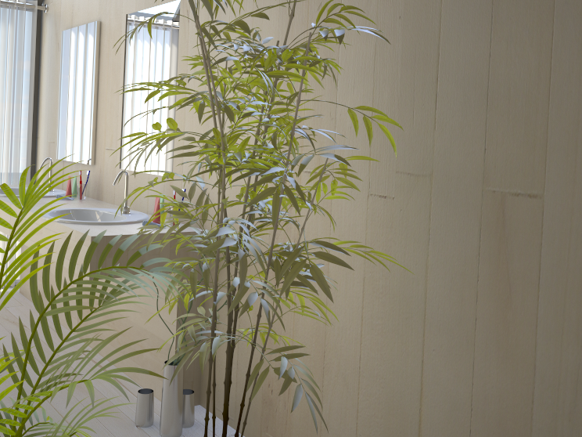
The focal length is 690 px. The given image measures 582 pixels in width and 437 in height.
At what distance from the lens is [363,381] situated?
2.29 meters

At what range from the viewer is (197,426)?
2944mm

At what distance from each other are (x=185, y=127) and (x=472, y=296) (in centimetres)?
176

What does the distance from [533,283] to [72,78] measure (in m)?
3.49

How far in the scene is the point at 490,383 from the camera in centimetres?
189

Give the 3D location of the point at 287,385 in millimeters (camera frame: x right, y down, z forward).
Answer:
(-9, 403, 1732)

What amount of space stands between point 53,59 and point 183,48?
1.97 meters

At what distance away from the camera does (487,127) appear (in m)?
1.85

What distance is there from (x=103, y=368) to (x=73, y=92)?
3345 millimetres

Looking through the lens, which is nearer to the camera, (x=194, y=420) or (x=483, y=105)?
(x=483, y=105)

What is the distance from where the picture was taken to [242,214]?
1.80m

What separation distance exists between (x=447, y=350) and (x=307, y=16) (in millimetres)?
1244

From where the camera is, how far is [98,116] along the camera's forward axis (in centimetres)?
410

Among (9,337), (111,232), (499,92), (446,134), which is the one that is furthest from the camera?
(9,337)

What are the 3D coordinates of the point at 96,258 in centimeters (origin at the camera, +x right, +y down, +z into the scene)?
(-78, 16, 278)

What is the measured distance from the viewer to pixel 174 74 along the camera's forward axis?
3.31 metres

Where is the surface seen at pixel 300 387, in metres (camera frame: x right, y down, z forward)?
(0.02, 0.41, 1.73)

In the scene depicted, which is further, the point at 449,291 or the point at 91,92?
the point at 91,92

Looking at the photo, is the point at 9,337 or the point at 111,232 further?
the point at 9,337

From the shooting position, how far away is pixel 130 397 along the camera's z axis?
3206mm

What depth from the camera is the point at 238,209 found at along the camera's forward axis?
113 inches

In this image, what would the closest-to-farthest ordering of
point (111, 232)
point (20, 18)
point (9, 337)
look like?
point (111, 232)
point (9, 337)
point (20, 18)

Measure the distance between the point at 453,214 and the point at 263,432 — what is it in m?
1.29
